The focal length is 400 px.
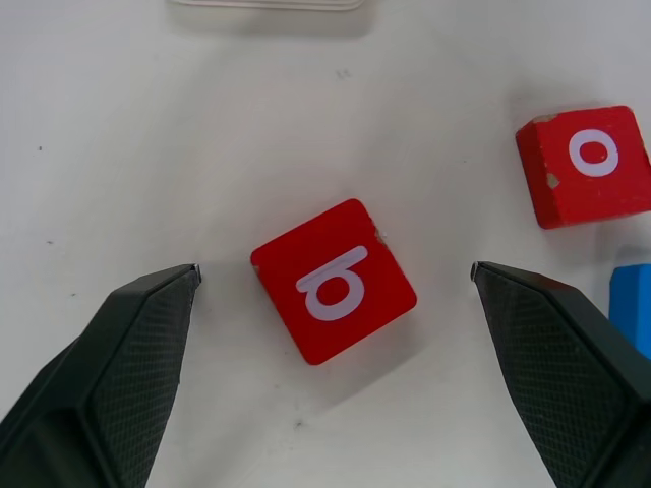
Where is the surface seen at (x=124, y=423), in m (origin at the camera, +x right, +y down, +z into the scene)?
(-0.031, 0.029, 0.064)

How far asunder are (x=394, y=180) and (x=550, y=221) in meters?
0.044

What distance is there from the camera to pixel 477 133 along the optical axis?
0.117 meters

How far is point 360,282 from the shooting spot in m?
0.097

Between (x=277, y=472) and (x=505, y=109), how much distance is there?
11.9cm

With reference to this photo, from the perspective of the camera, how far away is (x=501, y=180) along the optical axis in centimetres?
11.5

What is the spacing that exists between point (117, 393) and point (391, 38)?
0.115 metres

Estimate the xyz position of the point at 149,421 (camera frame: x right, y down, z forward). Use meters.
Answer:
(-0.031, 0.032, 0.072)

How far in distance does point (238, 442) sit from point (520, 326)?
2.85 inches

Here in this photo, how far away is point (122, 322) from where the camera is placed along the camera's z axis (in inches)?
2.64

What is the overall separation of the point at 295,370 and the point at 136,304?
0.047m

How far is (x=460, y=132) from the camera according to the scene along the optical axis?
117 millimetres

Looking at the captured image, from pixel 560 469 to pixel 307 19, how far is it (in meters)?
0.123

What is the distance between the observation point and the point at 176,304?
8.7 cm

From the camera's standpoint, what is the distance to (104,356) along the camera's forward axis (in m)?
0.061

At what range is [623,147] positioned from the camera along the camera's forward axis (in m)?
0.108

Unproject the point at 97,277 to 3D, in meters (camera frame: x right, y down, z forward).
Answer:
(-0.058, 0.009, 0.104)

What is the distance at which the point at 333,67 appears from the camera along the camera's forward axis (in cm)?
11.6
